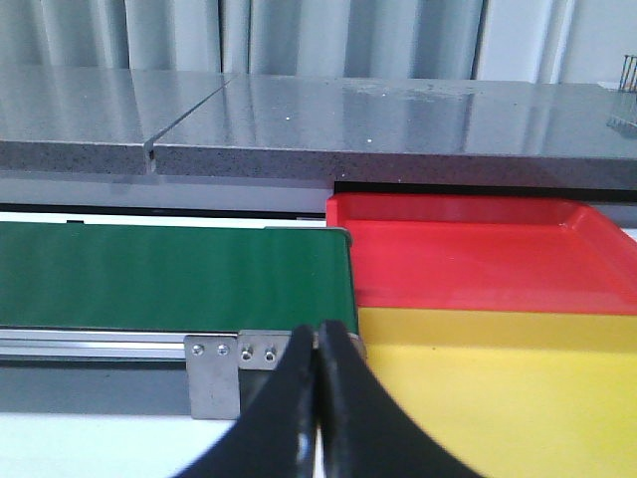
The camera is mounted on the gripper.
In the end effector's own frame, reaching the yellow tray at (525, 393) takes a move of 14.6 centimeters right, 16.6 centimeters down and 19.5 centimeters forward.
